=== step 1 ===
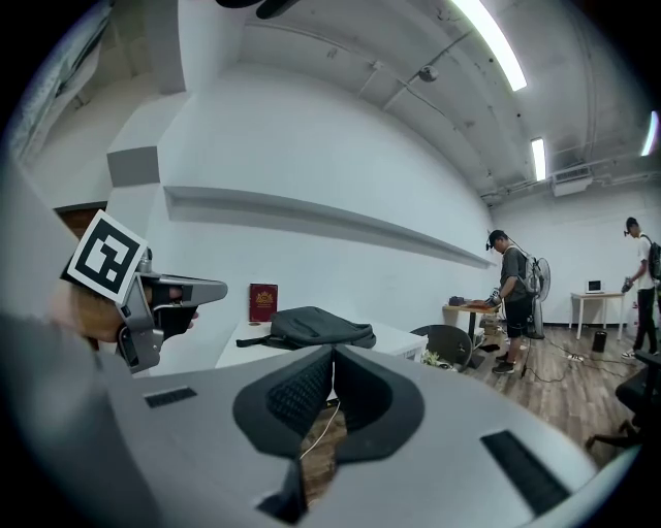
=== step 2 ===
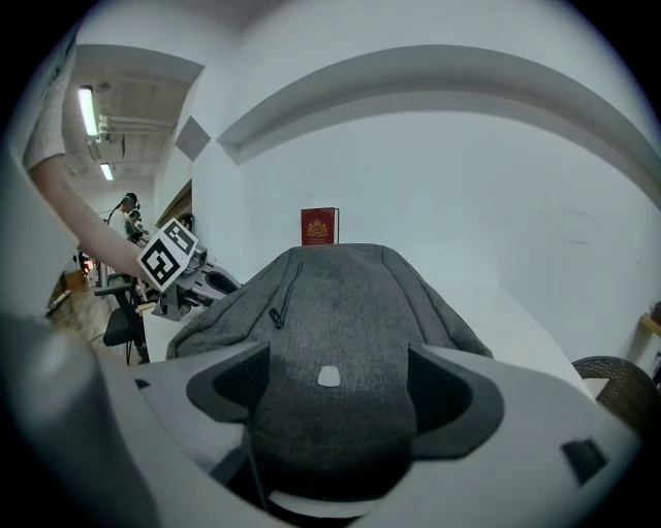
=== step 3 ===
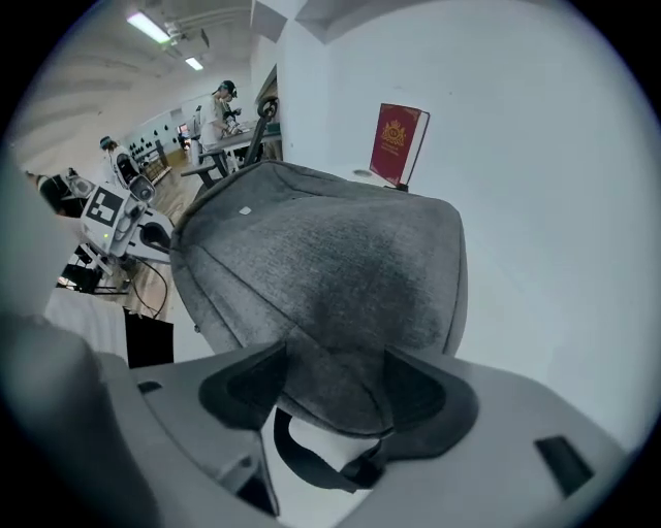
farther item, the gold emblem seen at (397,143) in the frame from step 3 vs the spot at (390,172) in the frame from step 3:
The spot at (390,172) in the frame from step 3.
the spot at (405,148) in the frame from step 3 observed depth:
13 in.
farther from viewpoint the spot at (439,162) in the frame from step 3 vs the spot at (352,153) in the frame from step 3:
The spot at (352,153) in the frame from step 3.
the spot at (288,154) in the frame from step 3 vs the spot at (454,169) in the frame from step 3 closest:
The spot at (454,169) in the frame from step 3.
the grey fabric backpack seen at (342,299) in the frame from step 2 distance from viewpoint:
9 in.
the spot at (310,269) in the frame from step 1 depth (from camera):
40 in.
